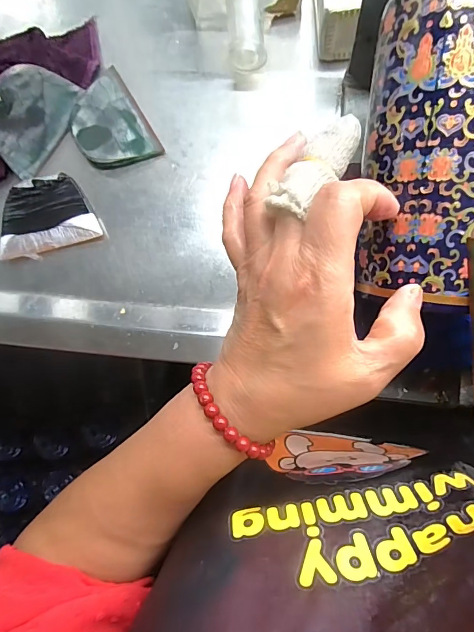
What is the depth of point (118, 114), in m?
0.324
